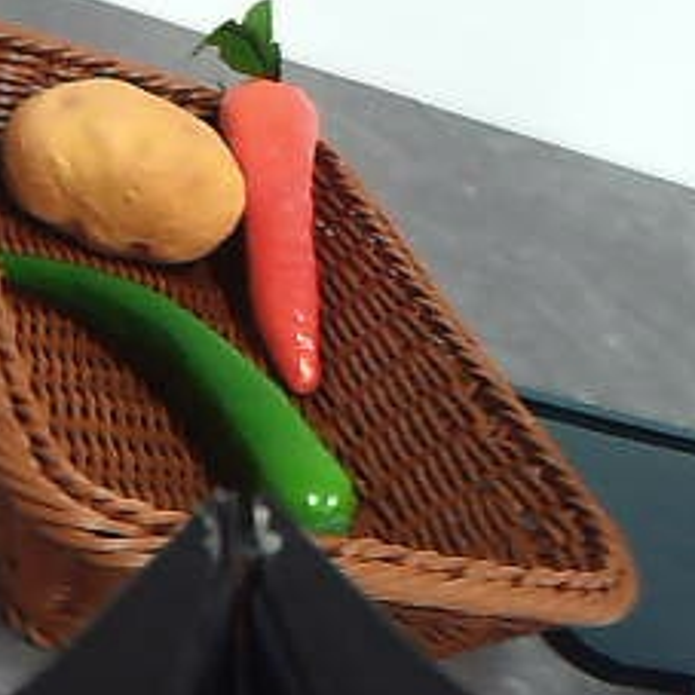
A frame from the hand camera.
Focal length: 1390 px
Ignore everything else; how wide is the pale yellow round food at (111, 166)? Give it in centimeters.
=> 5.9 cm.
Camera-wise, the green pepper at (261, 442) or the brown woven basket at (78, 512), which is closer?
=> The brown woven basket.
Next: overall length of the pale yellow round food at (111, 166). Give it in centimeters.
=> 9.0 cm.
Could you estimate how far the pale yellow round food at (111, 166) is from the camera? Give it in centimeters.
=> 48.9 cm.
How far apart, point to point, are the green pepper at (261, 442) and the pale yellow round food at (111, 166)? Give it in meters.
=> 0.130 m.
